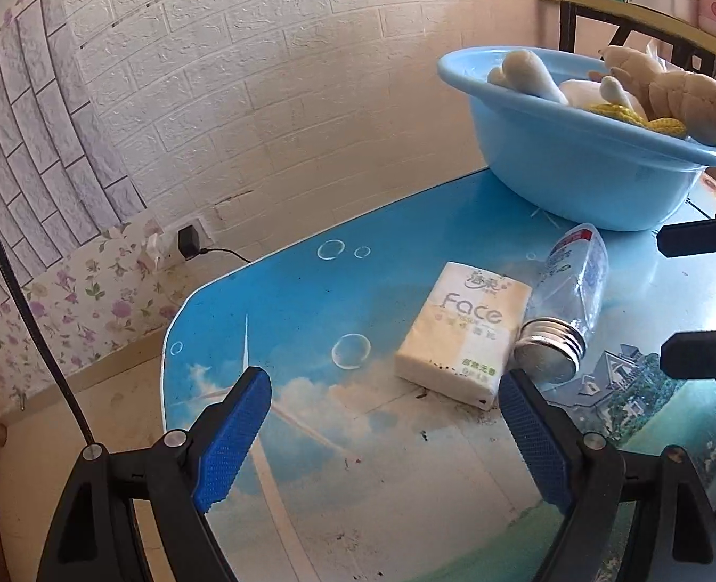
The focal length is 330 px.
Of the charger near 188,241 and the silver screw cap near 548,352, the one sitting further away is the charger.
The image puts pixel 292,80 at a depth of 21.1in.
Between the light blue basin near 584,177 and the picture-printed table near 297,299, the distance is 7.4in.
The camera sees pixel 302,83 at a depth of 21.6in.
